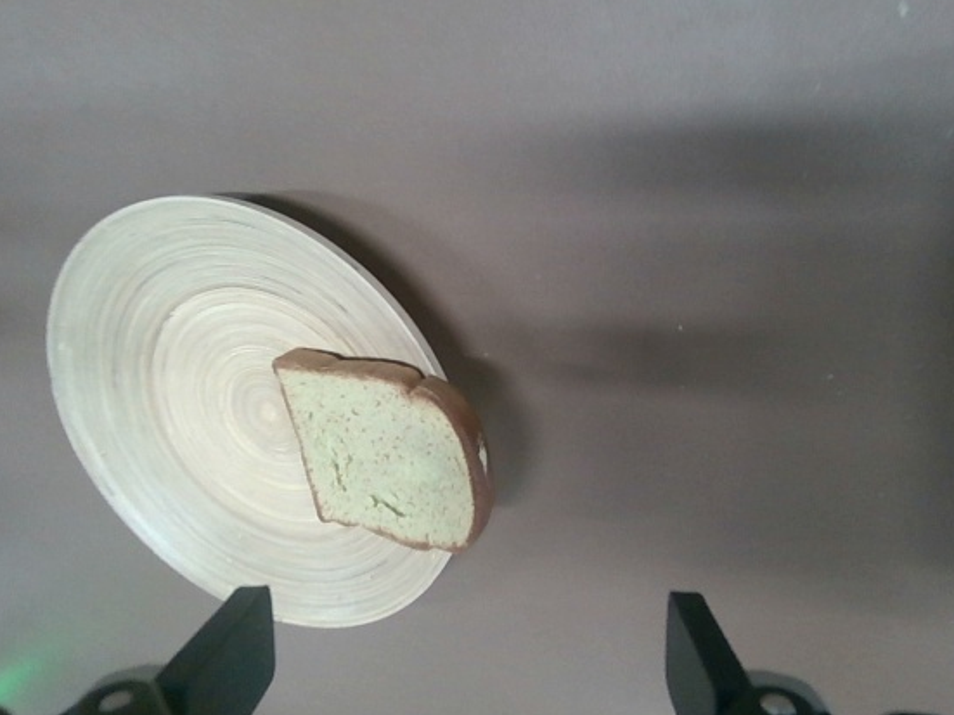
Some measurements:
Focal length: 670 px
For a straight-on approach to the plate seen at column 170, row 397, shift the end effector 0.232 m left and 0.000 m up.
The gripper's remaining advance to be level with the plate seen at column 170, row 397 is 0.308 m.
